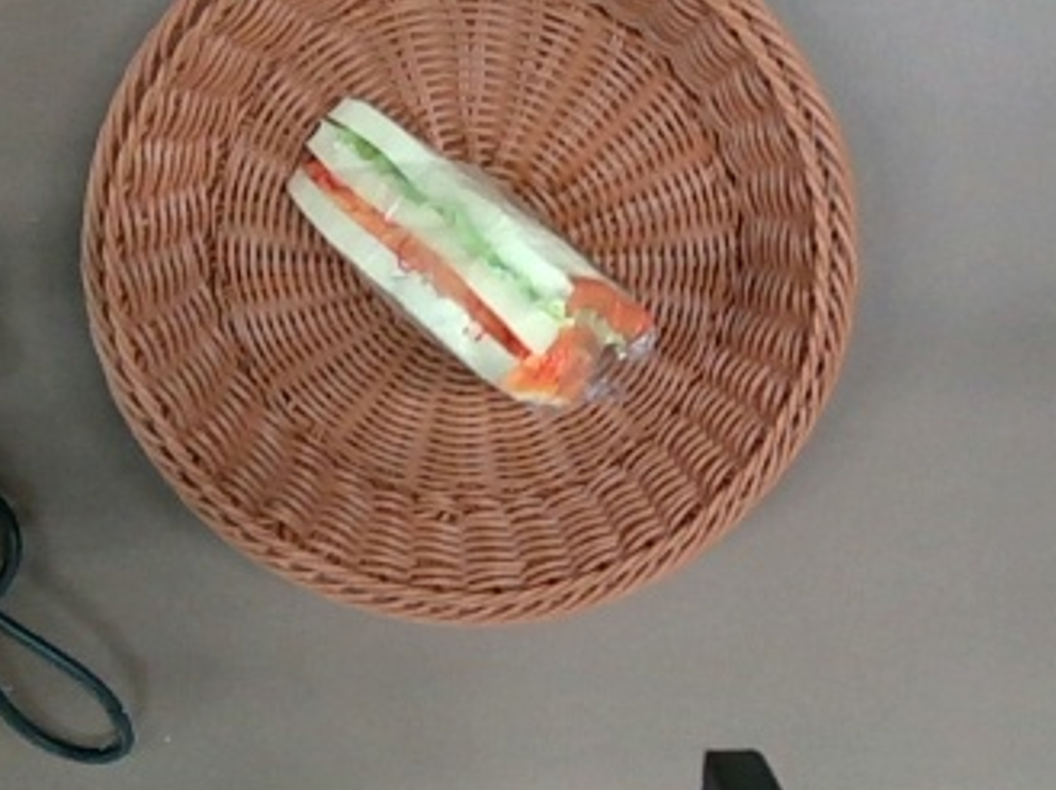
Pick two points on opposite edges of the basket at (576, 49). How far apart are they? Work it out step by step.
Physical size ≈ 29.3 cm
Opposite edges: (85, 248), (855, 248)
Apparent size = 855 − 85 = 770 px
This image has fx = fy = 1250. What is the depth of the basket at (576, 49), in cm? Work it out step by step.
Depth = focal length × physical size / apparent size = 1250 × 29.3 / 770 = 47.6 cm
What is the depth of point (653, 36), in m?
0.472
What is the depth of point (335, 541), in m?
0.502
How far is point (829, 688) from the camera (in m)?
0.568
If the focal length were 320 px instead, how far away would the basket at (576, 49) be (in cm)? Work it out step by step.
Depth = focal length × physical size / apparent size = 320 × 29.3 / 770 = 12.2 cm
